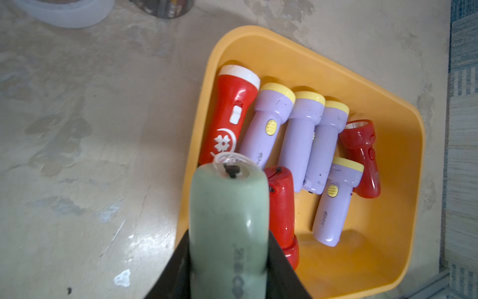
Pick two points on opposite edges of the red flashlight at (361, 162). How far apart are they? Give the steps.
Actual size ≈ 12.7 cm
Opposite edges: (355, 120), (366, 198)
Apparent size = √((366 − 355)² + (198 − 120)²) = 79 px
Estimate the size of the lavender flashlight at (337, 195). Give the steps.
Actual size ≈ 12.6 cm
Opposite edges: (322, 243), (350, 160)
Apparent size = √((350 − 322)² + (243 − 160)²) = 88 px
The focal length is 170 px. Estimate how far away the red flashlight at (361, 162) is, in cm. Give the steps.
Distance = focal length × actual size / apparent size = 170 × 12.7 / 79 = 27.3 cm
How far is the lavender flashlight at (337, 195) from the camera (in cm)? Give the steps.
Distance = focal length × actual size / apparent size = 170 × 12.6 / 88 = 24.3 cm
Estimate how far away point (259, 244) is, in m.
0.071
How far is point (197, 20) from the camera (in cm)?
20.0
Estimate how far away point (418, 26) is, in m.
0.376
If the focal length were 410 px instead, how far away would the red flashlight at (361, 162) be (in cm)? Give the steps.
Distance = focal length × actual size / apparent size = 410 × 12.7 / 79 = 65.9 cm
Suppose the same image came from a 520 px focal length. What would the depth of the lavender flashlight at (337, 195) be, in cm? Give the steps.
Distance = focal length × actual size / apparent size = 520 × 12.6 / 88 = 74.5 cm
